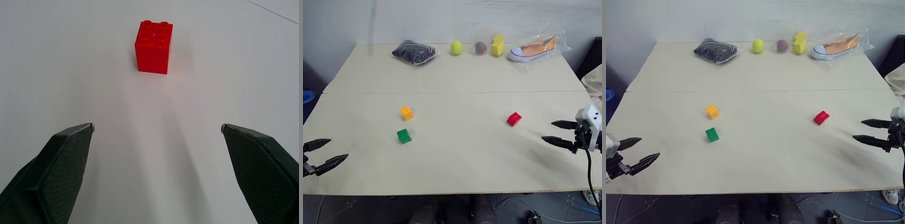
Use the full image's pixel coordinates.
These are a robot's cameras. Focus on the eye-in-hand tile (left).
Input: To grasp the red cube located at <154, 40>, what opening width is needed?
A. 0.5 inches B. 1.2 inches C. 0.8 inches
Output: B
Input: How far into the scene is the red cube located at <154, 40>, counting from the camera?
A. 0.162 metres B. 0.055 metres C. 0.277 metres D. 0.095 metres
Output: A
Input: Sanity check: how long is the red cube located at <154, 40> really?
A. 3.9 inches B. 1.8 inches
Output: B
